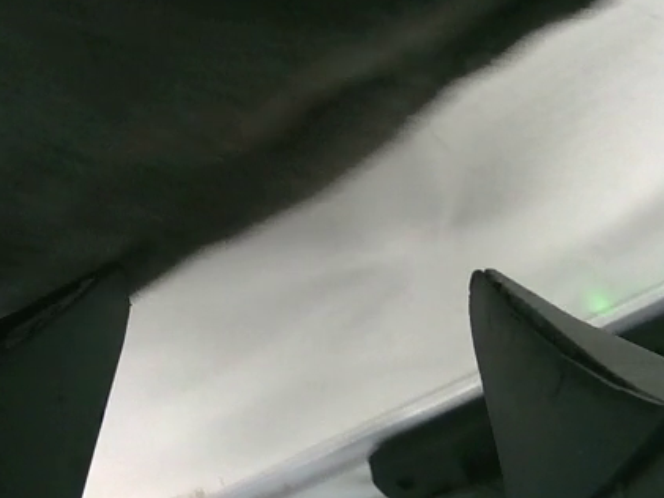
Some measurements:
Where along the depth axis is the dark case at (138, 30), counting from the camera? 11.9 cm
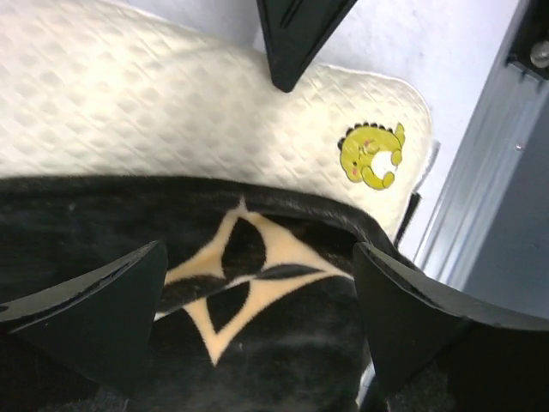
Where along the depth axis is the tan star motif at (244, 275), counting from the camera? 23.8 cm
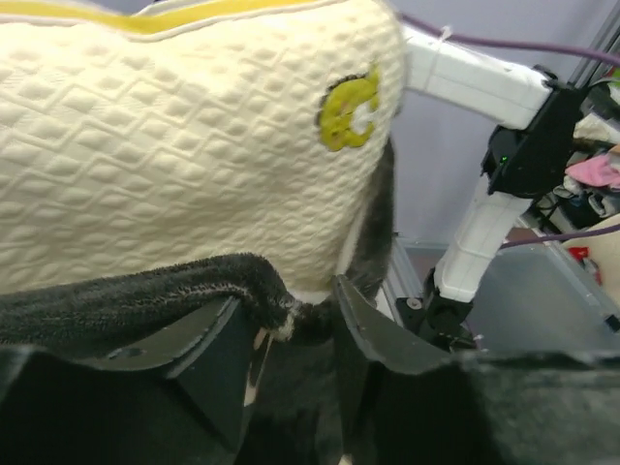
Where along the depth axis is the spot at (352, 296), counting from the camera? 11.3 cm
